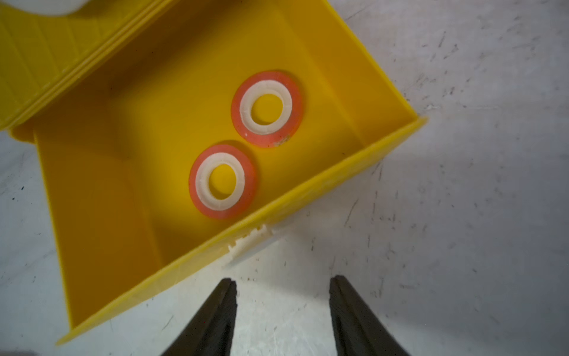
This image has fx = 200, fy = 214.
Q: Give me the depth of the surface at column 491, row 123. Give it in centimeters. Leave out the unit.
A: 12.3
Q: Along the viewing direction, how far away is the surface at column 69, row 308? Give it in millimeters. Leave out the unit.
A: 99
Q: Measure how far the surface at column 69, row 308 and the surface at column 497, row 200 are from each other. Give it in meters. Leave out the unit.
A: 0.237
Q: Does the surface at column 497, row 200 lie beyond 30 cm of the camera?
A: No.
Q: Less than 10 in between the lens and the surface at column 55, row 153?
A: Yes.
